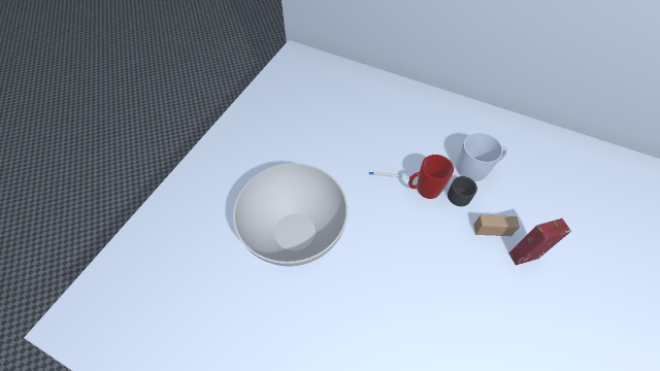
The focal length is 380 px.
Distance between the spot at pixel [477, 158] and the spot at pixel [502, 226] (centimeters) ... 24.5
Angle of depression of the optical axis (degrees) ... 57
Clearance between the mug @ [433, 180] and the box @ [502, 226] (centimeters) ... 10.8
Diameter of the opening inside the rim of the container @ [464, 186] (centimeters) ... 5.6
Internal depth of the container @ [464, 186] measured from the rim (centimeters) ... 4.5
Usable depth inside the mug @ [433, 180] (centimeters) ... 9.5
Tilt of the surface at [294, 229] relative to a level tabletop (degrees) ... 0
